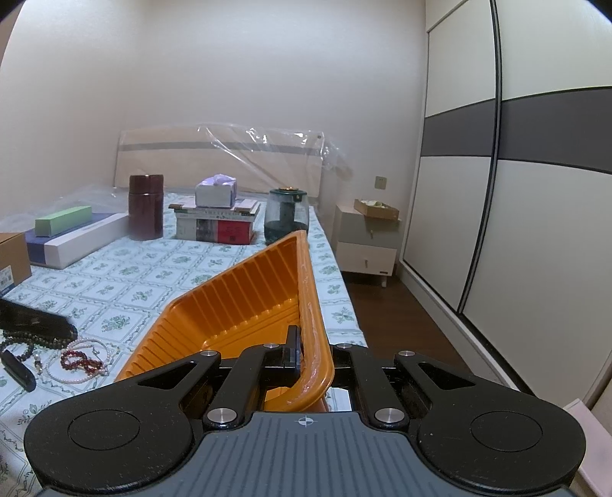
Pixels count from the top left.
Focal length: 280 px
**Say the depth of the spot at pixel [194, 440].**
Around 0.046 m.

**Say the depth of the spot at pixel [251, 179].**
Around 1.821 m.

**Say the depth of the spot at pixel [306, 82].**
Around 1.691 m.

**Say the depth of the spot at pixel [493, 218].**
Around 1.073 m.

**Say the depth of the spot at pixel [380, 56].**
Around 1.628 m.

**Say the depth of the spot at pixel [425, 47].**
Around 1.583 m.

